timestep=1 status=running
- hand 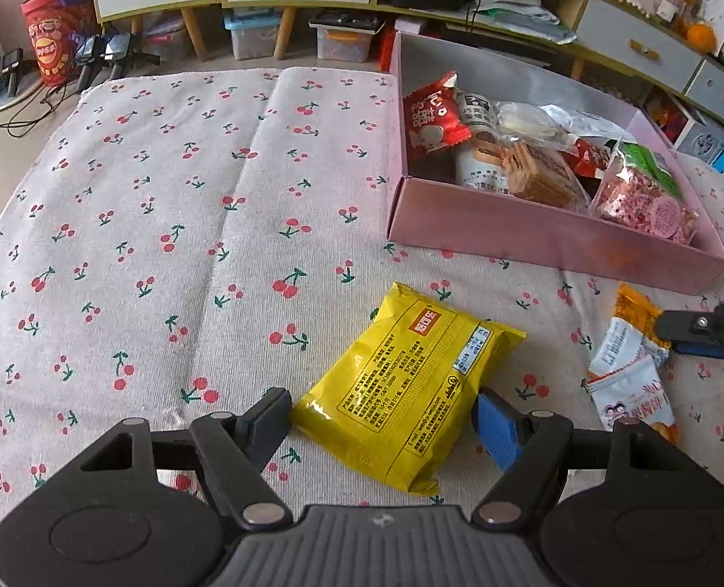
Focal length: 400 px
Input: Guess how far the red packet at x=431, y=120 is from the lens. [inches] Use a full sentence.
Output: Along the camera's viewing axis, the red packet at x=431, y=120 is 8.7in out.
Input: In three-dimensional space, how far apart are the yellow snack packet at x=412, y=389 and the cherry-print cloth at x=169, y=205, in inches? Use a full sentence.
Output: Between the yellow snack packet at x=412, y=389 and the cherry-print cloth at x=169, y=205, the distance is 6.7in.
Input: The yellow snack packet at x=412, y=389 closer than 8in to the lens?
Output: yes
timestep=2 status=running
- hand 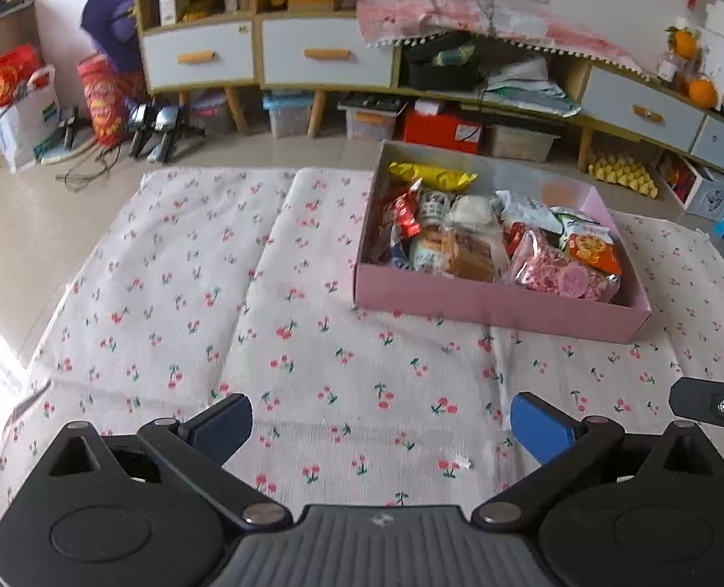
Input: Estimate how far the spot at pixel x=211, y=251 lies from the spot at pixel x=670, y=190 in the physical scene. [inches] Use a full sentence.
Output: The spot at pixel x=670, y=190 and the spot at pixel x=211, y=251 sit about 60.3in from each other.
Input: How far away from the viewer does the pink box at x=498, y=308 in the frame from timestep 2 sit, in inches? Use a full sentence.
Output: In camera coordinates, the pink box at x=498, y=308 in the frame from timestep 2 has a depth of 11.1in.
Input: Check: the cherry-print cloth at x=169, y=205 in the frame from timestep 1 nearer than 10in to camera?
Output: yes
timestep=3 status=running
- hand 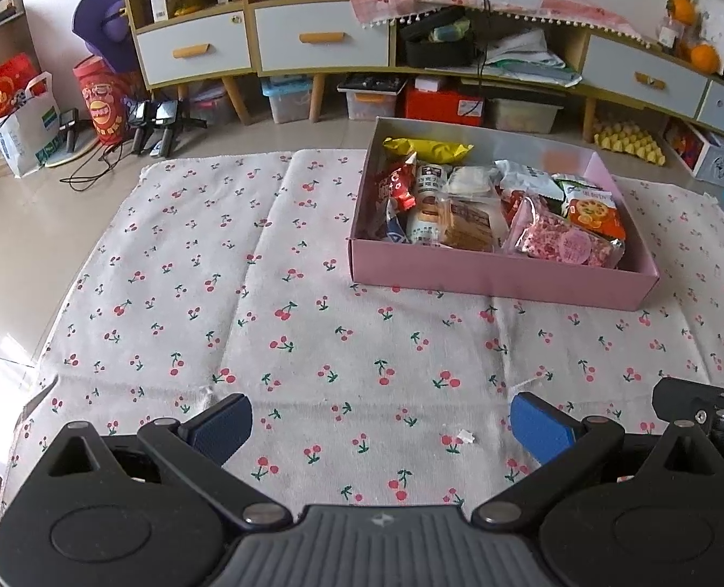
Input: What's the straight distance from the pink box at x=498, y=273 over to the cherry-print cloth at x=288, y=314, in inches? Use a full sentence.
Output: The Euclidean distance from the pink box at x=498, y=273 to the cherry-print cloth at x=288, y=314 measures 6.0in.
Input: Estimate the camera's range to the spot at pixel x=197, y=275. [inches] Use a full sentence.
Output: The estimated depth of the spot at pixel x=197, y=275 from the camera is 12.4in.
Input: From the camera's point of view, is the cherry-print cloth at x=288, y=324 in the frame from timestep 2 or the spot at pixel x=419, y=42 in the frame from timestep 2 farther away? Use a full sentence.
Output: Comparing how far the spot at pixel x=419, y=42 in the frame from timestep 2 and the cherry-print cloth at x=288, y=324 in the frame from timestep 2 are from the camera, the farther is the spot at pixel x=419, y=42 in the frame from timestep 2.
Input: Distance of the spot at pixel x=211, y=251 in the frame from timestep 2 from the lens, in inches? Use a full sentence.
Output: The z-distance from the camera to the spot at pixel x=211, y=251 in the frame from timestep 2 is 13.5in.
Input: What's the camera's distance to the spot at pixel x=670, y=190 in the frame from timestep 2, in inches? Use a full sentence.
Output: The distance between the camera and the spot at pixel x=670, y=190 in the frame from timestep 2 comes out to 44.1in.
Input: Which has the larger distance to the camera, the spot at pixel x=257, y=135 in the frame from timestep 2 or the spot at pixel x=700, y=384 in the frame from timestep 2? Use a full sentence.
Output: Of the spot at pixel x=257, y=135 in the frame from timestep 2 and the spot at pixel x=700, y=384 in the frame from timestep 2, the one with the larger depth is the spot at pixel x=257, y=135 in the frame from timestep 2.
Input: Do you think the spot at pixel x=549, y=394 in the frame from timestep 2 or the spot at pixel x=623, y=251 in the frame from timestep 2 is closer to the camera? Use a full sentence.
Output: Between the spot at pixel x=549, y=394 in the frame from timestep 2 and the spot at pixel x=623, y=251 in the frame from timestep 2, the one more in the foreground is the spot at pixel x=549, y=394 in the frame from timestep 2.
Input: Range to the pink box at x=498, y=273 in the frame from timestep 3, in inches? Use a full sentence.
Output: The distance between the lens and the pink box at x=498, y=273 in the frame from timestep 3 is 10.7in.
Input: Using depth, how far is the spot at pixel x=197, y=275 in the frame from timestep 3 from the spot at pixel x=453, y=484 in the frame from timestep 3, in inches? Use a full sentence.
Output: A straight line from the spot at pixel x=197, y=275 in the frame from timestep 3 to the spot at pixel x=453, y=484 in the frame from timestep 3 would be 9.9in long.
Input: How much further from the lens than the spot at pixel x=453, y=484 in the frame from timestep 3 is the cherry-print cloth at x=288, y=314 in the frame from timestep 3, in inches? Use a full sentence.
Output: The depth of the cherry-print cloth at x=288, y=314 in the frame from timestep 3 exceeds that of the spot at pixel x=453, y=484 in the frame from timestep 3 by 3.2in.
